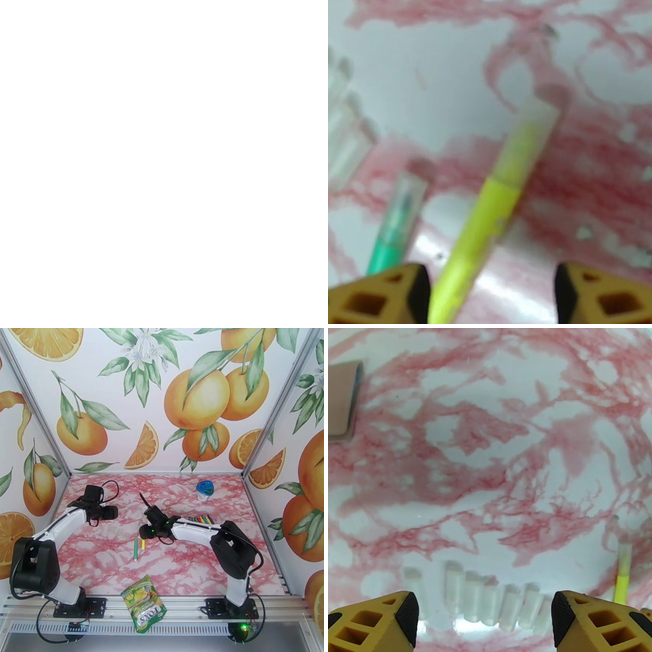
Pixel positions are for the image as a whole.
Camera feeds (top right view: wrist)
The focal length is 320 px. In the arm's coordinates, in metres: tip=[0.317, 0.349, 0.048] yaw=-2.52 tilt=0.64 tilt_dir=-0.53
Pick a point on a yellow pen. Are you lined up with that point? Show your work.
Yellow pen: at (491, 215)
Going straight down, the gripper lands at: (527, 248)
Gap right in the picture ≈ -0.012 m
Gap up in the picture ≈ 0.017 m
Picture right, in the arm's axes = (cos(yaw), sin(yaw)) = (cos(-2.52), sin(-2.52)) = (-0.813, -0.582)
Picture up, in the arm's axes = (-sin(yaw), cos(yaw)) = (0.582, -0.813)
Move = gap right × picture right + gap up × picture up = -0.012 × (-0.813, -0.582) + 0.017 × (0.582, -0.813) = (0.020, -0.007) m
Goal = tip + move = (0.317, 0.349) + (0.020, -0.007) = (0.337, 0.342) m
Length of the move = √(0.020² + (-0.007)²) = 0.021 m
Lined up (within 0.02 m)? 0.021 ≥ 0.02, so no
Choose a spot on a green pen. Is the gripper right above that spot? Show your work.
Green pen: at (398, 219)
Going straight down, the gripper lands at: (527, 248)
Gap right in the picture ≈ -0.058 m
Gap up in the picture ≈ 0.012 m
Picture right, in the arm's axes = (cos(yaw), sin(yaw)) = (cos(-2.52), sin(-2.52)) = (-0.813, -0.582)
Picture up, in the arm's axes = (-sin(yaw), cos(yaw)) = (0.582, -0.813)
Move = gap right × picture right + gap up × picture up = -0.058 × (-0.813, -0.582) + 0.012 × (0.582, -0.813) = (0.054, 0.024) m
Goal = tip + move = (0.317, 0.349) + (0.054, 0.024) = (0.371, 0.373) m
Length of the move = √(0.054² + 0.024²) = 0.059 m
Lined up (within 0.02 m)? 0.059 ≥ 0.02, so no
